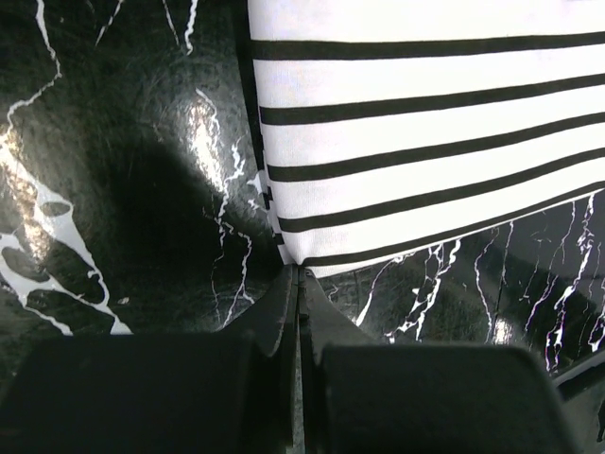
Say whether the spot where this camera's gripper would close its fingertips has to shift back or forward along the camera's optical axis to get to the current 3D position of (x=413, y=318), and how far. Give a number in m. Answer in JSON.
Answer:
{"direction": "forward", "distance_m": 0.047}

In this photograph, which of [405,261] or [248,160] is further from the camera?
[405,261]

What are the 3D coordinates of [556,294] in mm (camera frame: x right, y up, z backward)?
(177, -45, -256)

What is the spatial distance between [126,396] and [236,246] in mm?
108

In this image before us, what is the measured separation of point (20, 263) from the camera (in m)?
0.110

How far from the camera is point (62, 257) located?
0.114 m

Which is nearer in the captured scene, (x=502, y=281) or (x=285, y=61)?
(x=285, y=61)

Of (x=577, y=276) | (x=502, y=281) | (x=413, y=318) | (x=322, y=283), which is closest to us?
(x=322, y=283)

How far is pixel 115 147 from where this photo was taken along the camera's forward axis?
111 mm

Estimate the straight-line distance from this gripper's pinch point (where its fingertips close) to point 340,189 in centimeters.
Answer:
3.9

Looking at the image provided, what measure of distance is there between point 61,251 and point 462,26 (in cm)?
16.0

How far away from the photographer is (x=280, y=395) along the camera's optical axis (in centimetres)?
5.7

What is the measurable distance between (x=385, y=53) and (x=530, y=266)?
175 mm

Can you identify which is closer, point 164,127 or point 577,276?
point 164,127

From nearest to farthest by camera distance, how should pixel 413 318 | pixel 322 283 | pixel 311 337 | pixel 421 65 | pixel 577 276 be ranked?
pixel 311 337
pixel 421 65
pixel 322 283
pixel 413 318
pixel 577 276

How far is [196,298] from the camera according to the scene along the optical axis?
13.9 centimetres

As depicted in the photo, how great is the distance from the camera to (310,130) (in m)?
0.130

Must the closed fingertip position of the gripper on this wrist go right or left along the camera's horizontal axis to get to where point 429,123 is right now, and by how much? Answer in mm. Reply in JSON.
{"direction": "right", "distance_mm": 52}

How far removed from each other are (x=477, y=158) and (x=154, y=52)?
13.8cm

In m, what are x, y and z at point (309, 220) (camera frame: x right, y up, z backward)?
(0.002, 0.004, -0.144)

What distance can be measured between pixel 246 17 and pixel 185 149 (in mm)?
46

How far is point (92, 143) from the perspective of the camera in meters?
0.108

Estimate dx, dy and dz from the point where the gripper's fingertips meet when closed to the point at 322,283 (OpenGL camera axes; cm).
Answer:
(1.0, -0.4, -1.3)

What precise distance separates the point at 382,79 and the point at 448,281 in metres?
0.117

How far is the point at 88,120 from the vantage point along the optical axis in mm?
106

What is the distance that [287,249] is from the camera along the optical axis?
5.77 inches

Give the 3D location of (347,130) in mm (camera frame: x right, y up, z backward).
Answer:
(16, 37, -135)
